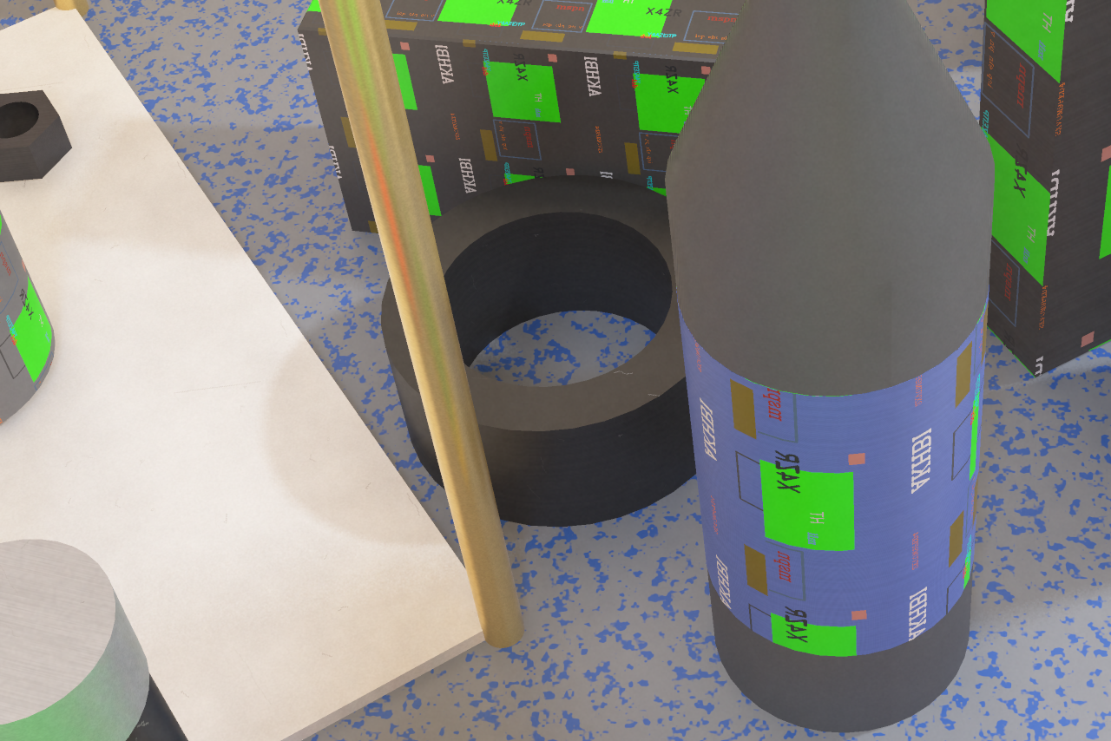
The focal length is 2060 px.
the point at column 391, row 725 or the nut near column 29, row 136 nearer to camera
Format: JSON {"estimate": "point at column 391, row 725"}
I'm checking: the point at column 161, row 585 further than 1.6 meters from the camera? Format: JSON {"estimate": false}
What's the z-distance of the point at column 806, row 499 from the camera, in meters? Format: JSON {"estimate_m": 0.511}
Is it more than 0.4 meters from the camera to the point at column 1095, row 681? Format: JSON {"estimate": true}
What distance is the point at column 989, row 368 from the camera at, in meters? Format: JSON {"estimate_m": 0.675}
